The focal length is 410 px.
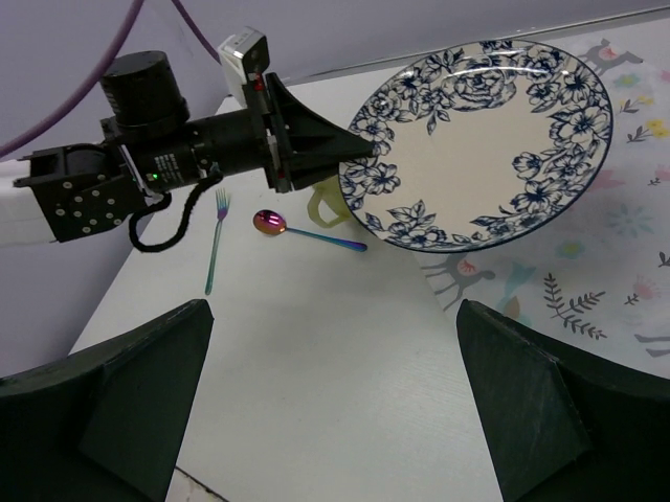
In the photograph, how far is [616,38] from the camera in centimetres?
52.2

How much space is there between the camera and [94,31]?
2.538ft

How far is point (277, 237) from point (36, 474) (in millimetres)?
573

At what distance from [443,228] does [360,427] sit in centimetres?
23.2

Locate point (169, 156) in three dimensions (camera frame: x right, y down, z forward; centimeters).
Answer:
(-13.9, -7.9, 35.1)

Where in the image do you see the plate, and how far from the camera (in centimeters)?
(487, 141), 34.1 centimeters

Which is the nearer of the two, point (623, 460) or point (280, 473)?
point (623, 460)

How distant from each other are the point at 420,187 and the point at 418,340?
0.177m

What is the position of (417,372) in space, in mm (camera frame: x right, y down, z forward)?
(88, 127, 424)

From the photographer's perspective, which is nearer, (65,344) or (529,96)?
(529,96)

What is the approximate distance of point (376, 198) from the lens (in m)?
0.357

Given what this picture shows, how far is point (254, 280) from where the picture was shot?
612 millimetres

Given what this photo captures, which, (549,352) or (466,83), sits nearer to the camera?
(549,352)

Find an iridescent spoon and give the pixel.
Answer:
(309, 231)

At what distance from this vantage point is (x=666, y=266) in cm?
35.9

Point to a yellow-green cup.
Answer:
(327, 204)

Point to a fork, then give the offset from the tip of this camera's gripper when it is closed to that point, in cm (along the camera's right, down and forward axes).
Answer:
(215, 241), offset (-19.9, -3.5, 55.9)

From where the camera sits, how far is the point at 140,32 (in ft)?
2.766

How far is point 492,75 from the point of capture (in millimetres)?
362

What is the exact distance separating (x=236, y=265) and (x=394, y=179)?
36.4cm

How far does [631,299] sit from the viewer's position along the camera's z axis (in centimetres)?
36.0
